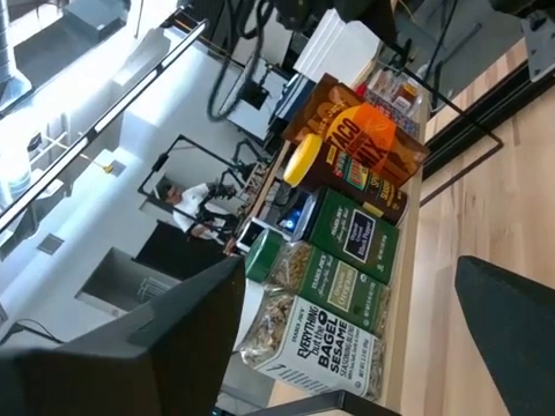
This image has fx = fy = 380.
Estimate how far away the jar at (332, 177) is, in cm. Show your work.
Physical span ~ 11.0 cm
Edge pixels: (294, 154), (401, 219)
Span in pixels = sqrt((401 - 294)**2 + (219 - 154)**2) = 125 px
Depth = focal length * physical span / span in pixels = 380 * 11.0 / 125 = 33.4 cm
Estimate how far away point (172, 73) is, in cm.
476.7
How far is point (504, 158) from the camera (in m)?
0.503
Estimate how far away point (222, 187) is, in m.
4.113
